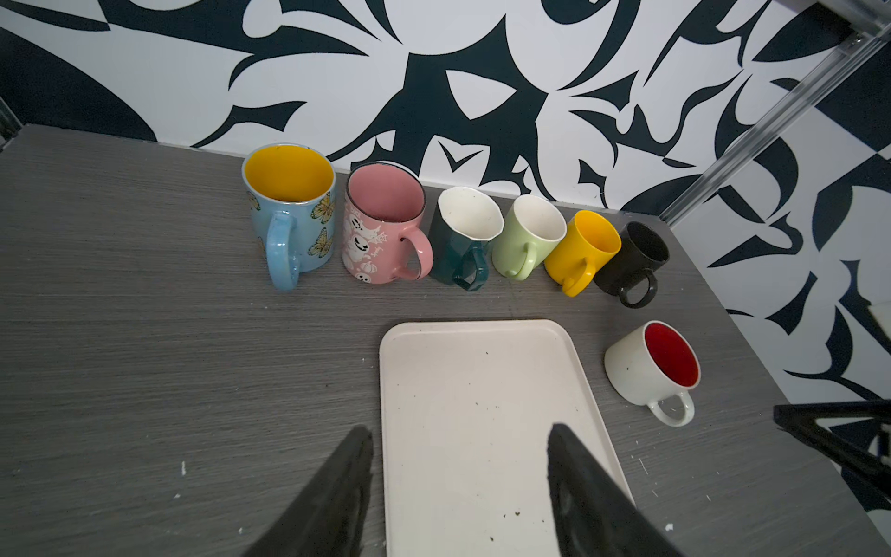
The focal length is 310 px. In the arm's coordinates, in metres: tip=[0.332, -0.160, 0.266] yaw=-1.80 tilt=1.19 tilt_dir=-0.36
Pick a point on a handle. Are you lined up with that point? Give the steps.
Handle: pixel (283, 262)
Where the gripper would land, going straight down: (363, 516)
Offset right in the picture ≈ -0.115 m
Offset up in the picture ≈ 0.171 m
Picture right, in the arm's axes = (cos(yaw), sin(yaw)) = (cos(-1.80), sin(-1.80)) = (-0.227, -0.974)
Picture up, in the arm's axes = (-sin(yaw), cos(yaw)) = (0.974, -0.227)
Move = offset right · picture right + offset up · picture up = -0.115 · (-0.227, -0.974) + 0.171 · (0.974, -0.227) = (0.193, 0.073) m
New position = tip + move = (0.332, -0.160) + (0.193, 0.073) = (0.525, -0.087) m
Distance to move = √(0.193² + 0.073²) = 0.206 m
Lined up (within 0.02 m)? 0.206 ≥ 0.02, so no
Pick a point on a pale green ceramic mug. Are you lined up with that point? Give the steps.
Pale green ceramic mug: pixel (521, 242)
Where the gripper would land, going straight down: (363, 516)
Offset right in the picture ≈ 0.148 m
Offset up in the picture ≈ 0.273 m
Picture right, in the arm's axes = (cos(yaw), sin(yaw)) = (cos(-1.80), sin(-1.80)) = (-0.227, -0.974)
Picture up, in the arm's axes = (-sin(yaw), cos(yaw)) = (0.974, -0.227)
Move = offset right · picture right + offset up · picture up = 0.148 · (-0.227, -0.974) + 0.273 · (0.974, -0.227) = (0.232, -0.206) m
New position = tip + move = (0.332, -0.160) + (0.232, -0.206) = (0.564, -0.366) m
Distance to move = √(0.232² + (-0.206)²) = 0.310 m
Lined up (within 0.02 m)? 0.310 ≥ 0.02, so no
